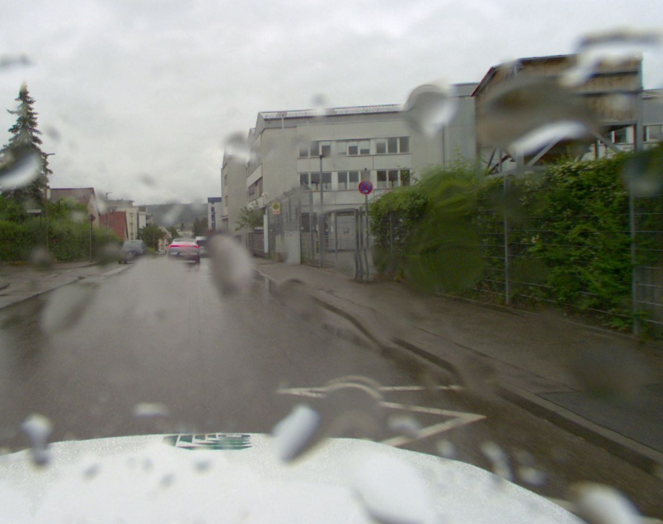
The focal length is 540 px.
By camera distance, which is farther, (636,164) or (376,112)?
(376,112)

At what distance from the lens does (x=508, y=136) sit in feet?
47.2

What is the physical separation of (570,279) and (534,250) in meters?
0.72

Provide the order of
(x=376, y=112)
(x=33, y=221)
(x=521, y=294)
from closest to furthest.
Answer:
(x=521, y=294) → (x=33, y=221) → (x=376, y=112)

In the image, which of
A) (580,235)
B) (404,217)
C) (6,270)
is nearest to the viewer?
(580,235)

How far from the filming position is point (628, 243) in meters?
7.59

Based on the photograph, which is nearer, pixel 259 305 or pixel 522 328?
pixel 522 328

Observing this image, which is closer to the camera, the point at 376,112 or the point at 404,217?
the point at 404,217

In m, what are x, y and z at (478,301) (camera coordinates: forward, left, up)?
(10.62, -2.41, -0.66)

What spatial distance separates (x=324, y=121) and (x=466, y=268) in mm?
46475

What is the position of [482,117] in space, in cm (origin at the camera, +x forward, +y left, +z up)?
(1570, -376, 384)

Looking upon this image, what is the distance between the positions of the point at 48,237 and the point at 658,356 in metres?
28.8

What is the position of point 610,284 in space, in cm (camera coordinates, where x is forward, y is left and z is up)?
(777, -325, -23)

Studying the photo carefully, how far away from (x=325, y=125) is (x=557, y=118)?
44.1 m

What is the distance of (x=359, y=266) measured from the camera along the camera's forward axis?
1751 cm

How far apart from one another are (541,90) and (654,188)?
253 inches

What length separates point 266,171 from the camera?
55390 millimetres

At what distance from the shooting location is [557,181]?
8.42 meters

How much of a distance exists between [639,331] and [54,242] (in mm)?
29102

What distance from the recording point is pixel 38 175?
28978 mm

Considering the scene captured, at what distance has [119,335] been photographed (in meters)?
7.78

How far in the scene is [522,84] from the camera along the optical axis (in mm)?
12856

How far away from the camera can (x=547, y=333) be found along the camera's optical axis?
25.9ft
